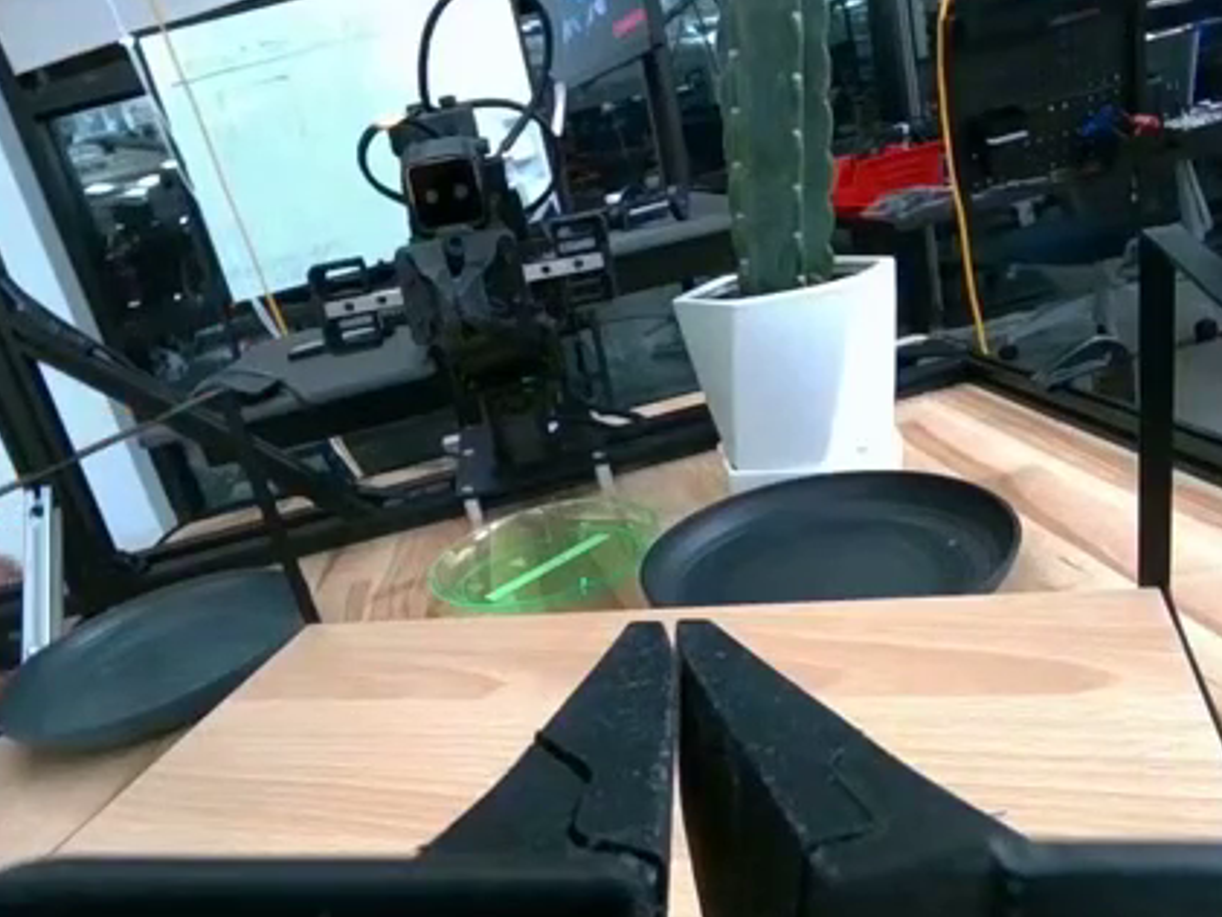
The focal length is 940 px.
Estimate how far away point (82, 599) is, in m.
0.746
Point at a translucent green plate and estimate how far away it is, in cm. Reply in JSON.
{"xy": [550, 558], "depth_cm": 62.8}
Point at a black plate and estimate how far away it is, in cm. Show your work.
Location: (872, 535)
Edge pixels: (658, 544), (1018, 528)
Apparent span = √((1018 - 658)² + (544 - 528)²) = 360 px
Physical span ≈ 19.4 cm
Depth = focal length · physical span / apparent span = 940 · 19.4 / 360 = 50.7 cm
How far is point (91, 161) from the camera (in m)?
3.436
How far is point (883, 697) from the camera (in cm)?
33.6
